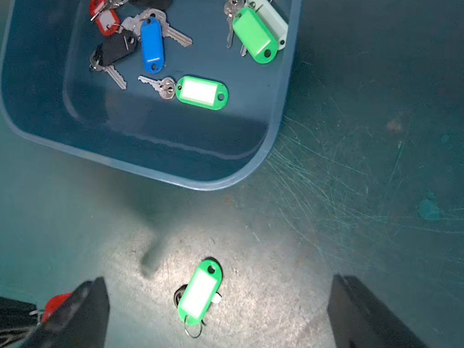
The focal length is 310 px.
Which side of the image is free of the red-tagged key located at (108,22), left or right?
right
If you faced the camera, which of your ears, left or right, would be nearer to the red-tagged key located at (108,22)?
right
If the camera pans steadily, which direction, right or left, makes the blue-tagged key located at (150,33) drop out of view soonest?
right
